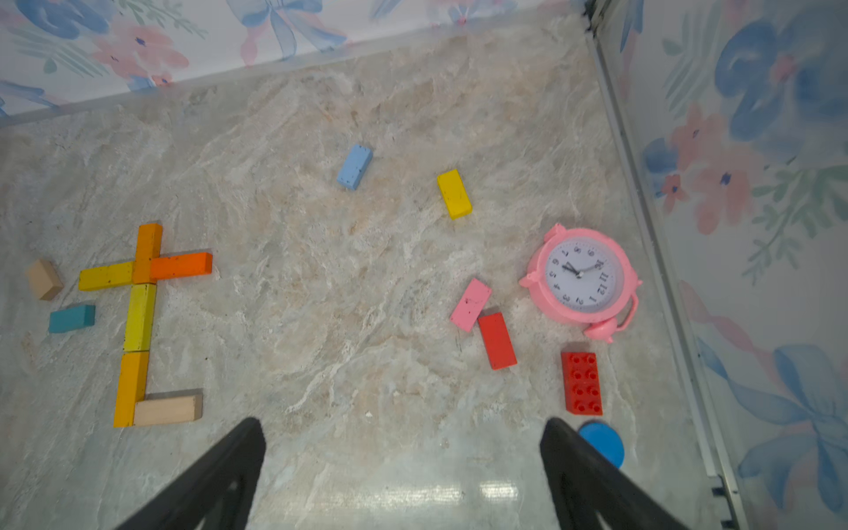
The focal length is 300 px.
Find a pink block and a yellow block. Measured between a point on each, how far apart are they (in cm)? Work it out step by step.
Pink block: pixel (478, 293), depth ~ 38.6 cm
Yellow block: pixel (452, 186), depth ~ 42.4 cm
Offset across the image ~ 14.2 cm
Depth offset = 42.4 - 38.6 = 3.8 cm
Distance = sqrt(offset across the image**2 + depth offset**2) = sqrt(14.2**2 + 3.8**2) = 14.7 cm
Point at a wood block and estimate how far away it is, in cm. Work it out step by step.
Position in the image: (181, 409)
Edge pixels: (134, 414), (201, 407)
Size in pixels = sqrt((201 - 134)**2 + (414 - 407)**2) = 67 px
Real size ~ 9.1 cm
Depth = focal length * real size / size in pixels = 300 * 9.1 / 67 = 40.7 cm
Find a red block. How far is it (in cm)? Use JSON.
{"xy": [493, 326], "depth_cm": 37.5}
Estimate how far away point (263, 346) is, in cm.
41.6
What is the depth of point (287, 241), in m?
0.448
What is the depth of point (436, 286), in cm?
40.9
